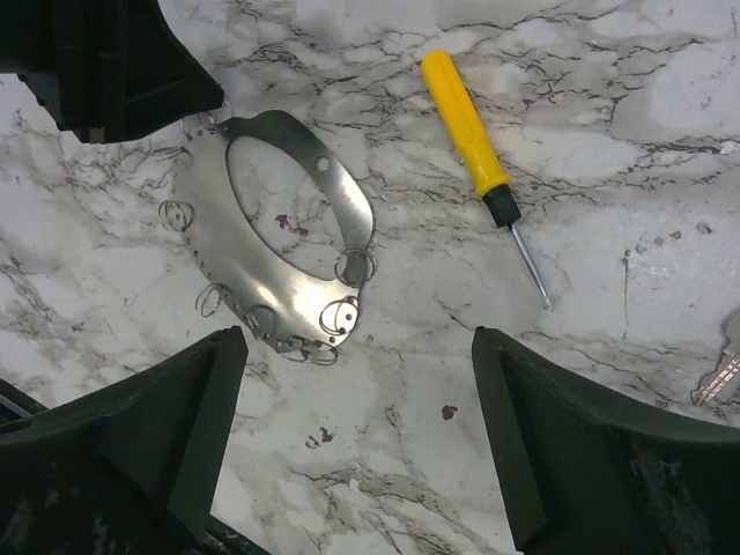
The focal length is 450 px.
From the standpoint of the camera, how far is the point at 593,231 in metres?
0.225

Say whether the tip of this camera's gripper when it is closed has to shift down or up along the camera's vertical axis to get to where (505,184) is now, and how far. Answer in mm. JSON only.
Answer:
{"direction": "up", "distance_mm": 68}

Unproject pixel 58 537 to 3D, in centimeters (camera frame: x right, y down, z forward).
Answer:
(-4.7, 3.8, 6.6)

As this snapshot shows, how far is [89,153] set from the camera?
341 millimetres

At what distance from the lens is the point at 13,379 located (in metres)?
0.379

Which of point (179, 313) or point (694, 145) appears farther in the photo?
point (179, 313)

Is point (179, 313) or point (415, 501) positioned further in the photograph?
point (179, 313)

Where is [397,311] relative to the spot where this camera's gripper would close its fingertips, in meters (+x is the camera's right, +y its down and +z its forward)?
(0.019, -0.002, 0.112)

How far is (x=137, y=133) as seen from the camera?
9.51 inches

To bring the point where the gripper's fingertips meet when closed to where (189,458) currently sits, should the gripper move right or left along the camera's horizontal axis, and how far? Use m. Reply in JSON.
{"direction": "left", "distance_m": 0.038}

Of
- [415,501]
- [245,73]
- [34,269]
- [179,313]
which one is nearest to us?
[415,501]

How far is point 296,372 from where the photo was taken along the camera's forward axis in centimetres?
28.5

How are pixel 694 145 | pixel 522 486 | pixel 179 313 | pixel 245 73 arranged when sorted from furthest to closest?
pixel 179 313, pixel 245 73, pixel 694 145, pixel 522 486

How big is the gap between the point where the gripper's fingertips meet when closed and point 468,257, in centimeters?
11.8

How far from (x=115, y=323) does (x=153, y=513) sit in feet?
0.945

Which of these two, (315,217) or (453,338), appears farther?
(315,217)

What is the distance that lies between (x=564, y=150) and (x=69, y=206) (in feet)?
1.166

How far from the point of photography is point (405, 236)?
259 millimetres

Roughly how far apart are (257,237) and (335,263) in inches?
2.28

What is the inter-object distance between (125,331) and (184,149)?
0.140 m

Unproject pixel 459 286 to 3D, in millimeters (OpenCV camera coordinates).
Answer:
(47, 3, 249)

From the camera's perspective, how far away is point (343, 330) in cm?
27.2

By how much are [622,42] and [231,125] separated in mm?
229

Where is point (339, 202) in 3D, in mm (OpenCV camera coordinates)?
(-20, -46, 271)

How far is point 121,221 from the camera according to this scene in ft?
1.087

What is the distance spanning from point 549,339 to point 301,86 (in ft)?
0.681

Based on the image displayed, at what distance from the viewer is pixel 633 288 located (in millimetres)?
220
